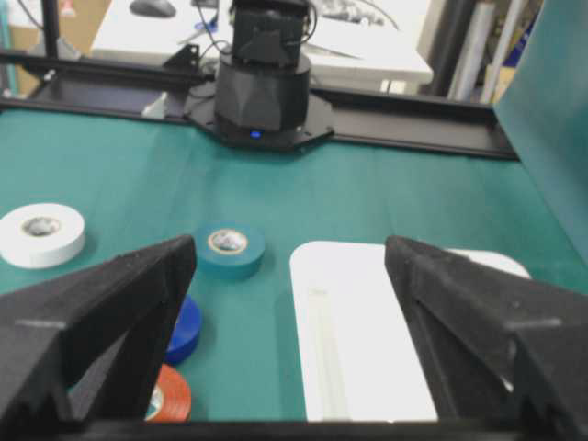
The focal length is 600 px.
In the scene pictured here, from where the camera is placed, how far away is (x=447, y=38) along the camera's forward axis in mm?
2724

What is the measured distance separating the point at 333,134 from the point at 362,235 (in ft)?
0.756

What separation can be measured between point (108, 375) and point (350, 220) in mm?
553

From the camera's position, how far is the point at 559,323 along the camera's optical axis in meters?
0.086

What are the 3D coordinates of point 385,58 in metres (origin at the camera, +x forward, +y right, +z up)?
(1.362, 0.217, 0.391)

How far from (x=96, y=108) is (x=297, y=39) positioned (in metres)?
0.286

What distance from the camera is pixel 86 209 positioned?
61.8cm

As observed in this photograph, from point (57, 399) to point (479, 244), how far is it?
2.035ft

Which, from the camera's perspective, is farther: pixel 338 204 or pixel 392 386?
pixel 338 204

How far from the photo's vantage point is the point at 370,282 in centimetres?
55.7

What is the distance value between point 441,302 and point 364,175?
2.122 ft

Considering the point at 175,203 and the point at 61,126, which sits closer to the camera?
the point at 175,203

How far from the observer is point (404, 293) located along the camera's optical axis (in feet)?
0.466

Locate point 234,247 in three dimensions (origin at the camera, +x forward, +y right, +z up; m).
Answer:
(0.570, -0.053, -0.017)

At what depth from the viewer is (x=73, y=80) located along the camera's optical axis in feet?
2.895

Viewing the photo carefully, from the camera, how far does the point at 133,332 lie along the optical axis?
0.425 ft

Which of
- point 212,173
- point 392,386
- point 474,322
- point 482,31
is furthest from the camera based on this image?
point 482,31

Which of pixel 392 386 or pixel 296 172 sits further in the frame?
pixel 296 172

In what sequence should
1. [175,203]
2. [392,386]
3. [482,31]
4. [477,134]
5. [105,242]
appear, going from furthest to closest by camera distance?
[482,31] → [477,134] → [175,203] → [105,242] → [392,386]

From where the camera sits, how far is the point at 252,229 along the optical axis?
0.594 metres

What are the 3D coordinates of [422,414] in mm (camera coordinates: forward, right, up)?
(449, 99, -140)

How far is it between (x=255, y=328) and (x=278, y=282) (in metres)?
0.066

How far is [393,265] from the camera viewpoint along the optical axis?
0.495 feet
